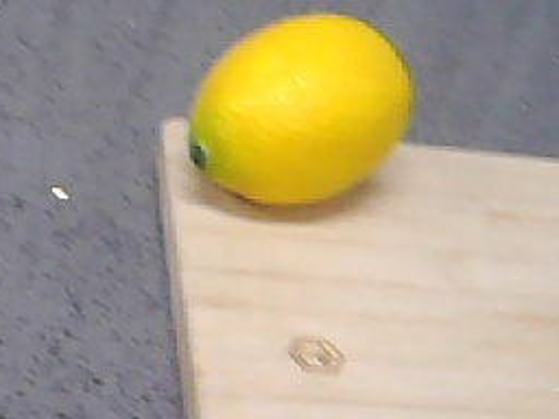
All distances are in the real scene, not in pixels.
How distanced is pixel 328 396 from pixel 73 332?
87 millimetres

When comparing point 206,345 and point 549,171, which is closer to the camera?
point 206,345

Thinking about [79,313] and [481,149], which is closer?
[79,313]

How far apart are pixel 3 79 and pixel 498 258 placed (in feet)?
0.743

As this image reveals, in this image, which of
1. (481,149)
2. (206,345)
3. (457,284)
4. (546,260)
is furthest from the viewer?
(481,149)

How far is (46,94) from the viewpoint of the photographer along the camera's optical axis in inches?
18.51

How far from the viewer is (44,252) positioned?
38.0 centimetres

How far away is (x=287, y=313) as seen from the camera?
1.161 ft

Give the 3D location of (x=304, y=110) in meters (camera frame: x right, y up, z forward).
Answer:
(0.008, 0.034, 0.366)

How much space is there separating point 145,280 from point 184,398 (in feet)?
0.203

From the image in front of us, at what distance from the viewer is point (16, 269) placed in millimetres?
368

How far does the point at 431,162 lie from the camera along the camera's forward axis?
0.459 meters

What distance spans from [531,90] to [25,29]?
0.876ft

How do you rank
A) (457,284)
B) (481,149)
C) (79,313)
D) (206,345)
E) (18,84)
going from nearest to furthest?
(206,345), (79,313), (457,284), (18,84), (481,149)

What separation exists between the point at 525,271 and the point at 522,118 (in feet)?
0.553

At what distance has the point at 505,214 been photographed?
1.435ft

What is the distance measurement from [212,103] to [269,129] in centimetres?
2.4

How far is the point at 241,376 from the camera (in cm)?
32.4

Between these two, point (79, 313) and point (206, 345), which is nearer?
point (206, 345)

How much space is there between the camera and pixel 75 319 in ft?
1.161

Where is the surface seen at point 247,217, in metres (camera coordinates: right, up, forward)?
(-0.012, -0.003, 0.393)

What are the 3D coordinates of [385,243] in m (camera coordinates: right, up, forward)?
(0.039, -0.012, 0.400)

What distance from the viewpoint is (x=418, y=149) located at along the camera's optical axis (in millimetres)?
465
